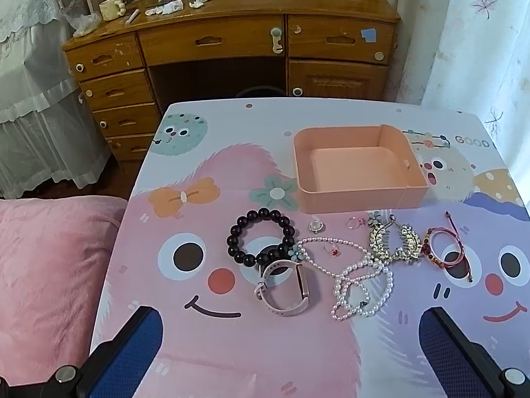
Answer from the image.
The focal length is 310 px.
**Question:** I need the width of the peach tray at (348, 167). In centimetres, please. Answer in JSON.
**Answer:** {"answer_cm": 18.0}

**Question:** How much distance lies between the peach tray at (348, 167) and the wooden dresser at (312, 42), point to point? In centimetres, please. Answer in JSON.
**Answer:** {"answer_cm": 59.5}

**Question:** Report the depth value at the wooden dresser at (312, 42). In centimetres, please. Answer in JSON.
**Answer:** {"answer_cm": 82.1}

